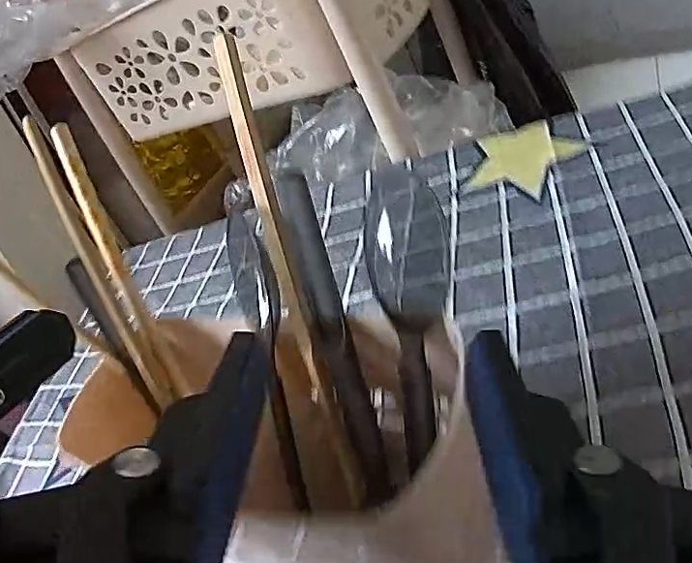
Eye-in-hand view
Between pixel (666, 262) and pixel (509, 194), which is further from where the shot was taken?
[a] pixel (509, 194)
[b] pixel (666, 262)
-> [a]
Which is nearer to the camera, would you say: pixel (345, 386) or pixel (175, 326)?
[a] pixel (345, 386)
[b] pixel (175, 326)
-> [a]
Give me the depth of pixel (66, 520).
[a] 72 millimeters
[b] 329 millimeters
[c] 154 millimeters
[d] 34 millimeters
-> [a]
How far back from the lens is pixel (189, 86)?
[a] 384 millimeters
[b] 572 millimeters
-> [b]
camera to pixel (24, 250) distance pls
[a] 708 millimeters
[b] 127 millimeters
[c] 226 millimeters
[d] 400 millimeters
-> [a]
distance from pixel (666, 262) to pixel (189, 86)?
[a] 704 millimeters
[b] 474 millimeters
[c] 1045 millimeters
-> [b]
